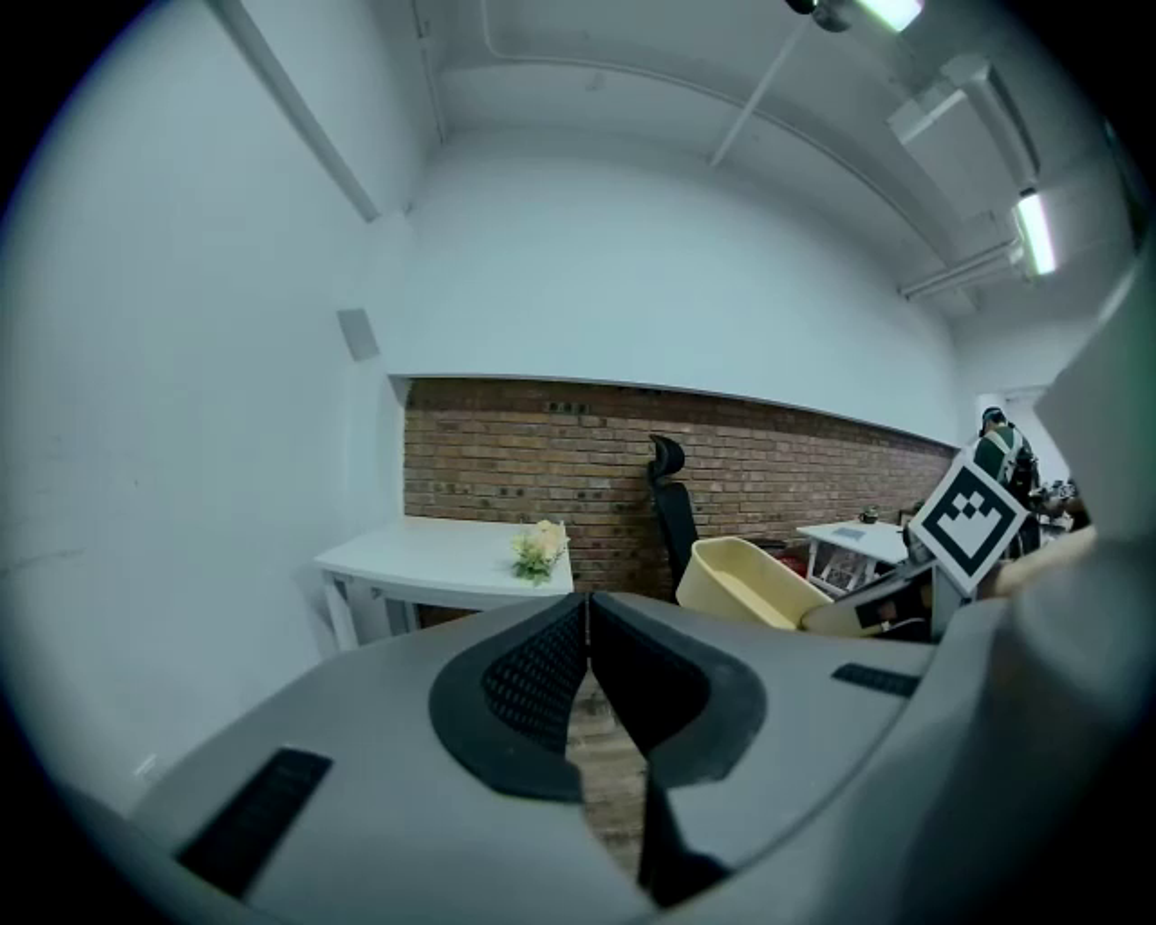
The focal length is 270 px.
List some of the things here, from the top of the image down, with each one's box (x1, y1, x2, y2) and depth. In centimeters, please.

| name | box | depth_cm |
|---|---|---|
| black office chair | [647, 434, 699, 589] | 110.2 |
| white table | [314, 517, 573, 650] | 73.9 |
| flower bouquet | [513, 520, 567, 585] | 72.3 |
| yellow plastic bin | [676, 537, 831, 631] | 25.4 |

